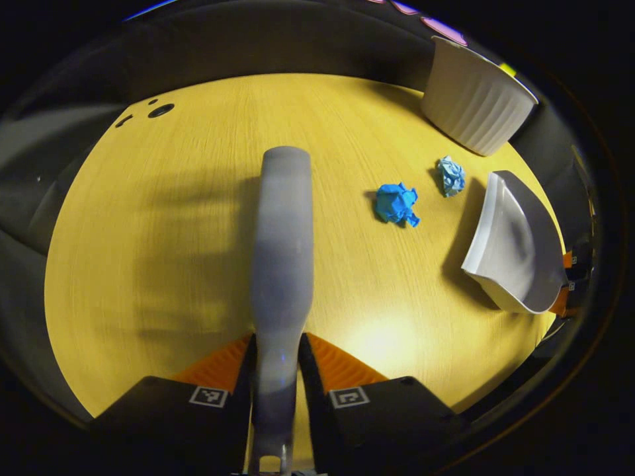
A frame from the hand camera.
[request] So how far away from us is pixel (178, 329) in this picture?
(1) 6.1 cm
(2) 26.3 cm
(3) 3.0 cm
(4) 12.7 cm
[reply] 4
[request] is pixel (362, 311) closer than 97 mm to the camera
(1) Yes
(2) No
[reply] 2
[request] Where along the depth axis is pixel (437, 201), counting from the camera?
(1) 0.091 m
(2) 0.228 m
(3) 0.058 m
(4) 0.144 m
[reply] 2
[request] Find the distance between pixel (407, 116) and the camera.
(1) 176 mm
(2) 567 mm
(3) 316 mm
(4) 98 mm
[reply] 3
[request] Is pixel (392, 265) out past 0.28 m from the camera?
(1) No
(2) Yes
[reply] 1
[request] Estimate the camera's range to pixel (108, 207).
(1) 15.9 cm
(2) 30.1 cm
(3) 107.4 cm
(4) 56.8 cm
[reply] 1
